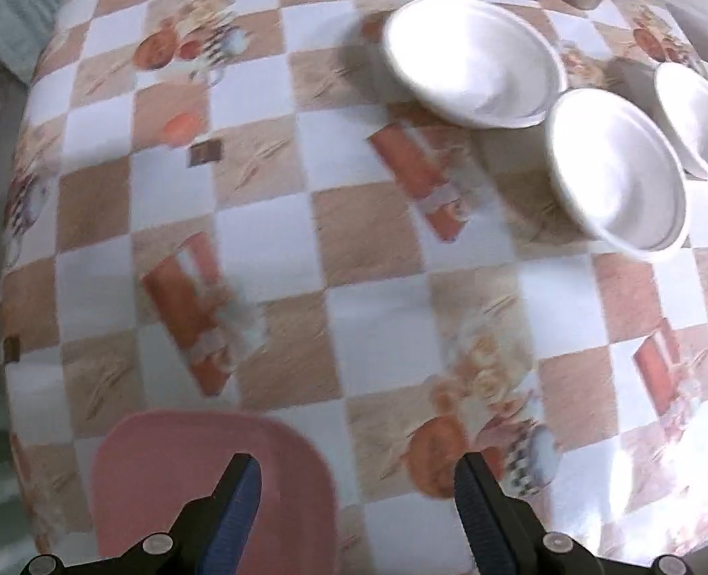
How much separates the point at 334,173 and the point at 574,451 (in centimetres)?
24.2

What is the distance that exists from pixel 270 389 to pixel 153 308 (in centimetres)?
9.2

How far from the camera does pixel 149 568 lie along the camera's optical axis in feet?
0.19

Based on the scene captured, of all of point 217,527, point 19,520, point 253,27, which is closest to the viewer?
point 217,527

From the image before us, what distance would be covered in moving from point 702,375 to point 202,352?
0.38m

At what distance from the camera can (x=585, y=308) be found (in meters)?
0.25

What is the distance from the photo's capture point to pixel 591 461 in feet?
0.76

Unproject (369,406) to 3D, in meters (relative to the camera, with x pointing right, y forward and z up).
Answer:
(0.009, 0.235, -0.069)

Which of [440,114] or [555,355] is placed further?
[440,114]

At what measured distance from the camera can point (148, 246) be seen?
250 millimetres

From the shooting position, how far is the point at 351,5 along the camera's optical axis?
0.990ft

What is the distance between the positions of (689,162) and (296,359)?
0.36 meters

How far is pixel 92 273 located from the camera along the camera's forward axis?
242mm

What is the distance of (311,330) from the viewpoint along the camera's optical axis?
24.3 centimetres

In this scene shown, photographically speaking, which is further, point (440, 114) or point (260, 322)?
point (440, 114)

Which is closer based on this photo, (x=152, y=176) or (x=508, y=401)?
(x=508, y=401)

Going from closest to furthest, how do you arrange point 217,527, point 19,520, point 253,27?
point 217,527
point 19,520
point 253,27

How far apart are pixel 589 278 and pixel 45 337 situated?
379mm

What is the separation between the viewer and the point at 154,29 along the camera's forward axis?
0.955ft

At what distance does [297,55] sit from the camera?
0.29 metres

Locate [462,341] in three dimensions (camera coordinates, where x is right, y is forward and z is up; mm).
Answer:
(66, 245, -32)

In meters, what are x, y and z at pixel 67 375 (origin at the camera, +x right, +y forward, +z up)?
(-0.192, 0.225, -0.050)

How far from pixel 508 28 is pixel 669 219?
184 mm
